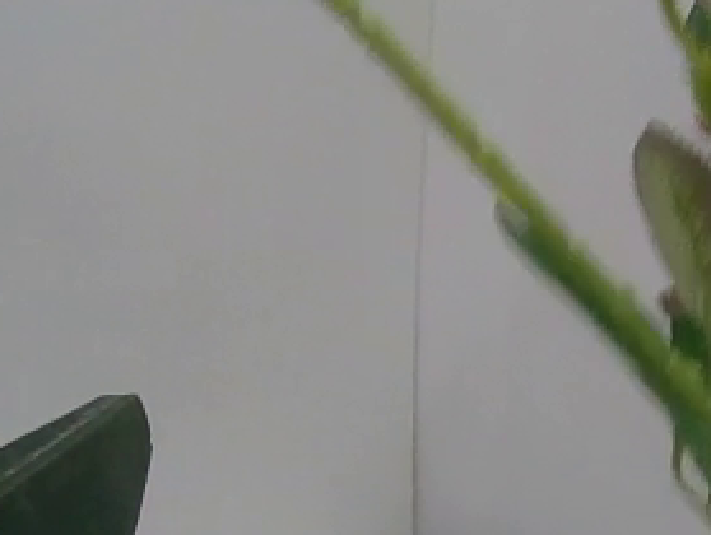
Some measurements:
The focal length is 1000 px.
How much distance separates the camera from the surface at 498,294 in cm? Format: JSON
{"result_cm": 60.2}

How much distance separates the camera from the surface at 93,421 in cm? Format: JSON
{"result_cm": 13.2}

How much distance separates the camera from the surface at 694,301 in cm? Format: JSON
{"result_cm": 18.8}

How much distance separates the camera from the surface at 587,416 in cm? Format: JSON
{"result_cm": 58.1}

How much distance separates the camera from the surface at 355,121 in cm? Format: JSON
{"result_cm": 55.6}

